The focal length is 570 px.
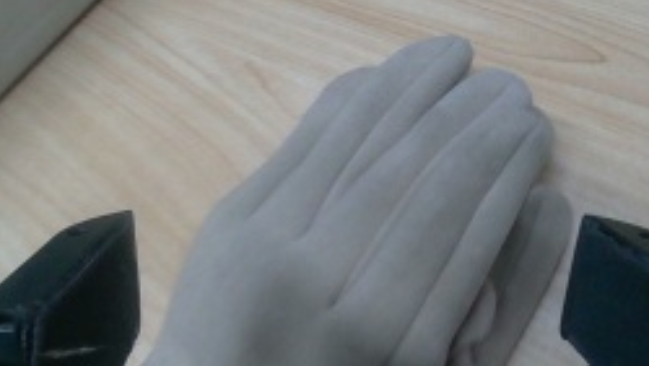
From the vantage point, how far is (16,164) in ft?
0.82

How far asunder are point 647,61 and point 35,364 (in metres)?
0.21

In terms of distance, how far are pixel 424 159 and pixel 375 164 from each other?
0.01 metres

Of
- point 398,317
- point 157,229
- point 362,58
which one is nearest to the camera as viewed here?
point 398,317

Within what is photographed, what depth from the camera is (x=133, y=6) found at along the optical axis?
0.29 m

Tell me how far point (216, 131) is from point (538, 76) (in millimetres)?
123

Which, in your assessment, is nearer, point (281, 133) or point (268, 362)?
point (268, 362)

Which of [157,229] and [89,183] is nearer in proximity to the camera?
[157,229]

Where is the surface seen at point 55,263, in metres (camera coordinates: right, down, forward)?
(-0.037, 0.011, 0.075)

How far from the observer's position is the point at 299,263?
0.15m

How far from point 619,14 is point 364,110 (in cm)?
10.4

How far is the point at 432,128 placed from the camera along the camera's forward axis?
0.17m

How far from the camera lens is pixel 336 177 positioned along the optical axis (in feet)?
0.56

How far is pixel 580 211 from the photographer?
0.17 meters

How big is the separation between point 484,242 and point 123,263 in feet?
0.32

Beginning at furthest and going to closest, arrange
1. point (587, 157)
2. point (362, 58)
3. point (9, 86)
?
point (9, 86) > point (362, 58) > point (587, 157)

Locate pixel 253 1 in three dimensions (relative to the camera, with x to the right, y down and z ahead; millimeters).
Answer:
(-34, -84, 268)

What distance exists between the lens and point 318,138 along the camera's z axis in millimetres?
183

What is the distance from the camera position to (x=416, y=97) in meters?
0.18

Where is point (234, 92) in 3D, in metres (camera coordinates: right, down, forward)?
(-0.038, -0.038, 0.239)

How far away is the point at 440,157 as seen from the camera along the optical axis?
0.16 m

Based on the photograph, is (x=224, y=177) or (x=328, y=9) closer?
(x=224, y=177)
